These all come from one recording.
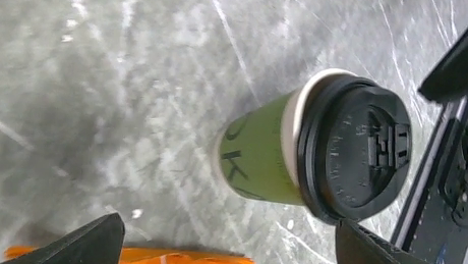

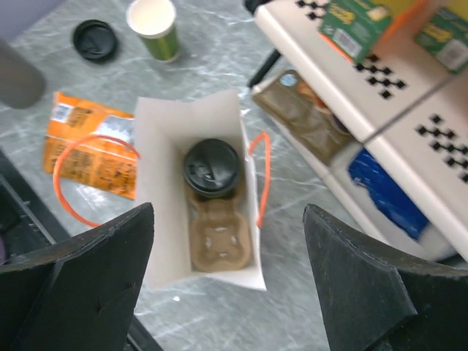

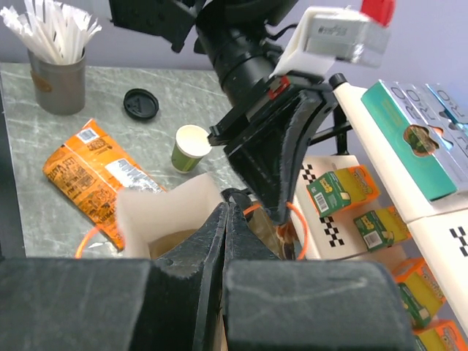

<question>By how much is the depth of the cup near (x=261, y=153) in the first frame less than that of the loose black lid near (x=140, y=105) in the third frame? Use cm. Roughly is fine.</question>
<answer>54 cm.</answer>
